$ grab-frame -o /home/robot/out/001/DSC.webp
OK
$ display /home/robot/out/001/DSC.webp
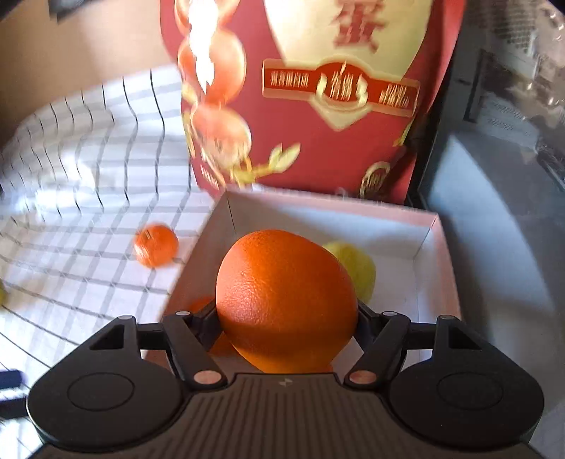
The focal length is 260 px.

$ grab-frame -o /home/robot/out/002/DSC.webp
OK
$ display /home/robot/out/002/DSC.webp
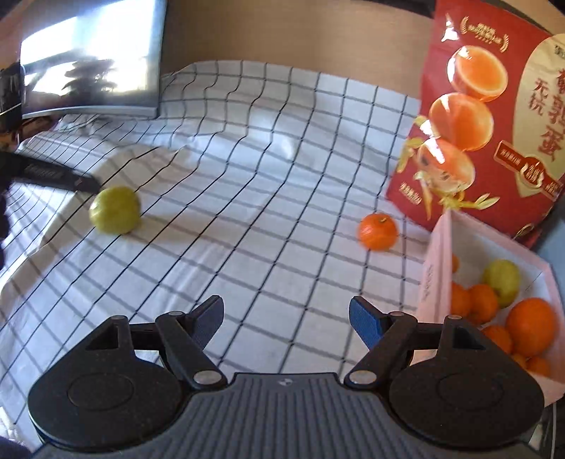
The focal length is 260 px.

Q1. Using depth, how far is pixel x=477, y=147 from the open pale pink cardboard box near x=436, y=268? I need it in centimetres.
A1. 16.2

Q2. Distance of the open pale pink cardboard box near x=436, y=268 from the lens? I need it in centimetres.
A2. 23.3

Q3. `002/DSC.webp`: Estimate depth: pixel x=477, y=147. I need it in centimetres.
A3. 24.4

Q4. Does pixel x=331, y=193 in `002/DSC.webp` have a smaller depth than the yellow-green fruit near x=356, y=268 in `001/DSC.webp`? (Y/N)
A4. N

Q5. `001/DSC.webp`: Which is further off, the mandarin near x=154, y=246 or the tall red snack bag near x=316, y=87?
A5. mandarin

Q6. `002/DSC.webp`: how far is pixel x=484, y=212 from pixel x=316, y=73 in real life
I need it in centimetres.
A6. 32.2

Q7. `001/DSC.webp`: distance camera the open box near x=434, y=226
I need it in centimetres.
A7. 20.4

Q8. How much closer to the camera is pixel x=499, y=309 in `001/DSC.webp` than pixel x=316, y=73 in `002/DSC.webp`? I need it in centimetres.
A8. 23.0

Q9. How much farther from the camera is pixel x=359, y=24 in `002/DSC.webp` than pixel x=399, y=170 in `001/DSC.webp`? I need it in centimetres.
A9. 7.1

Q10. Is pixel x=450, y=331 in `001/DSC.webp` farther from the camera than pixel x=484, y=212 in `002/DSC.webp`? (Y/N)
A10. N

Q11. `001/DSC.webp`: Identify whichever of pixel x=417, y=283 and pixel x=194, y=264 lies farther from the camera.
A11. pixel x=417, y=283

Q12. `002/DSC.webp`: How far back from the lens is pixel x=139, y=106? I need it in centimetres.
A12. 34.0

